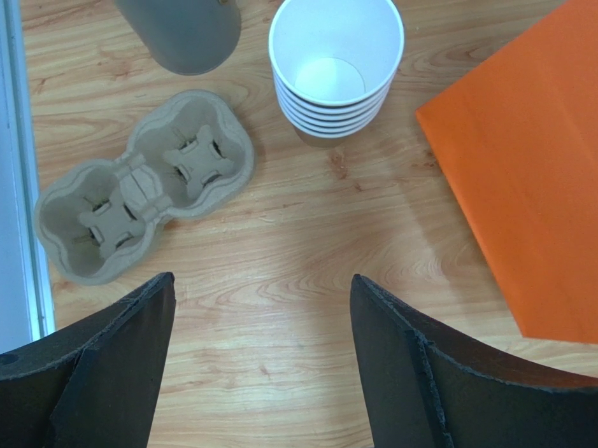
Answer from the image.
(1) If the gripper visits the moulded pulp cup carrier and then comes home, is the outward part of the trip rightward as seen from the wrist camera?
Solution: no
(2) If you read the photo like a line of Hebrew text, does the moulded pulp cup carrier come after or before the middle?
Solution: after
